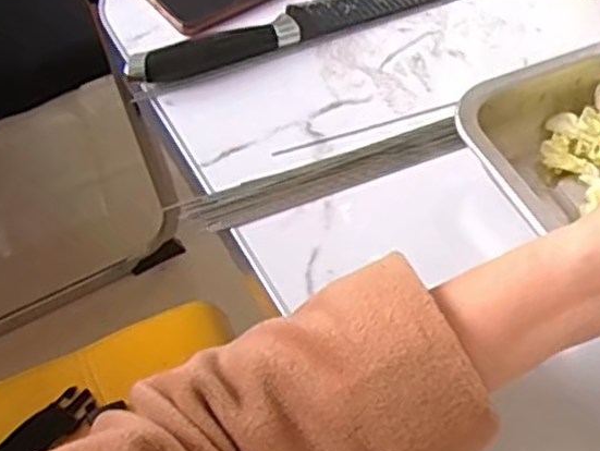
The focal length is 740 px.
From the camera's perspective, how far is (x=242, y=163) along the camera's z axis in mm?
510

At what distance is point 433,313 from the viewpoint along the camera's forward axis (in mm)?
327

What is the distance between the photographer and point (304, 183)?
495 mm

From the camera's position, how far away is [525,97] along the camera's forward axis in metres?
0.483

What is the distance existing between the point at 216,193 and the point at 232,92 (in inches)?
4.04

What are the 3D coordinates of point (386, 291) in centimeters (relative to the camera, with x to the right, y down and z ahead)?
(4.1, 3.1, 34.5)

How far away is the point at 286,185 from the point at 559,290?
0.217 metres

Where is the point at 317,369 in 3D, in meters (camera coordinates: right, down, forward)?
(0.008, 0.068, 0.341)

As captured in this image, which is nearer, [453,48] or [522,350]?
[522,350]

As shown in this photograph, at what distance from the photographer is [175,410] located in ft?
1.112

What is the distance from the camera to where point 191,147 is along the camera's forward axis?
0.515 meters

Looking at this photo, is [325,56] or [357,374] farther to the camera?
[325,56]

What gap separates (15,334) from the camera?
4.299 feet

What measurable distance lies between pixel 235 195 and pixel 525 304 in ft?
0.730

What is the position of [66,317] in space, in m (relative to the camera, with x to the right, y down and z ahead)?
(-0.424, 0.170, 1.339)

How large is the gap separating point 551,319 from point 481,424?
0.187 feet

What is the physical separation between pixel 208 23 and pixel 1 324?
0.879m

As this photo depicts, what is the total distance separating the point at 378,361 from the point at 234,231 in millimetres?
174

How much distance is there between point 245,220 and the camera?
1.574 feet

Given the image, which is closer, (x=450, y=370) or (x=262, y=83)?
(x=450, y=370)

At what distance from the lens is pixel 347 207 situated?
0.484 meters
